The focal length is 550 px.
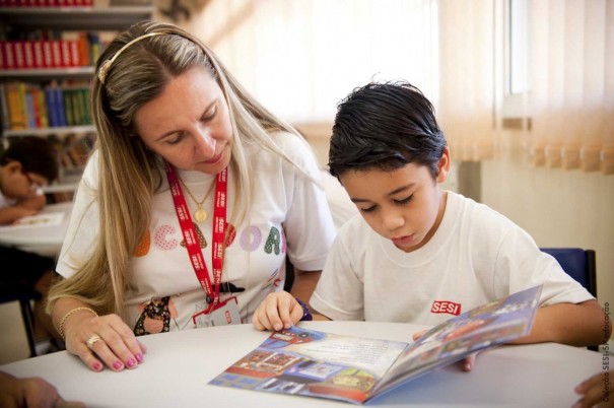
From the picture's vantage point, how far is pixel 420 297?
3.43ft

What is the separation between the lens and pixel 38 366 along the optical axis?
33.7 inches

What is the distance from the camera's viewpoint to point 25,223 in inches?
92.7

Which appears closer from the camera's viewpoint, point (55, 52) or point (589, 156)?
point (589, 156)

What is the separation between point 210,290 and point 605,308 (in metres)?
0.74

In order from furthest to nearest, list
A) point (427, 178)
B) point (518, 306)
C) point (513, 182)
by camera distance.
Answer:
point (513, 182), point (427, 178), point (518, 306)

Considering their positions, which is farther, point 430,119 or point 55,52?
point 55,52

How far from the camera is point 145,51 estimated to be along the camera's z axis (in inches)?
41.9

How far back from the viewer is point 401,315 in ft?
3.53

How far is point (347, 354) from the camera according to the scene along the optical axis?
2.59 ft

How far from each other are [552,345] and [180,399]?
0.52 metres

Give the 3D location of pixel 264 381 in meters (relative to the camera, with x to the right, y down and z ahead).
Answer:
(-0.06, 0.24, 0.73)

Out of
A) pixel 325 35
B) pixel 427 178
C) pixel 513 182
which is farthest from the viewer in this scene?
pixel 325 35

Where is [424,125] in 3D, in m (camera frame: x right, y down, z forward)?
(0.21, -0.14, 0.96)

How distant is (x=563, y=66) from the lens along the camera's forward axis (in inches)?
61.7

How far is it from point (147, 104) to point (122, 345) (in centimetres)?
46

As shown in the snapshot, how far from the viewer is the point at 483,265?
0.97 meters

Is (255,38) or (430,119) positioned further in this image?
(255,38)

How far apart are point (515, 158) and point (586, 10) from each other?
547 millimetres

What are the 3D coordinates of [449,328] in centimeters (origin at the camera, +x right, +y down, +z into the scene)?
(18, 16, 71)

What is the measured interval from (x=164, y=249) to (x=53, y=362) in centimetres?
35

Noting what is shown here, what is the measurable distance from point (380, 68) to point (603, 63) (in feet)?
3.78

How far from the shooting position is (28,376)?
803mm
